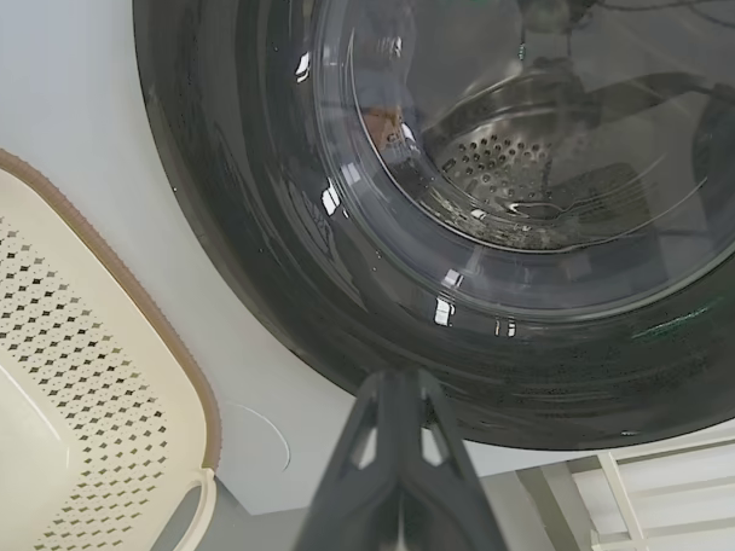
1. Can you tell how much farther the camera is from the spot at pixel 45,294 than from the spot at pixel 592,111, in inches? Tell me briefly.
4.1 in behind.
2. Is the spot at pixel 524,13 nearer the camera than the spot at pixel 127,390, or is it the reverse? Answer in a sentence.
The spot at pixel 524,13 is in front.
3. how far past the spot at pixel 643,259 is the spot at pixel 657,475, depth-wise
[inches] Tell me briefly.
Something like 41.4 in.
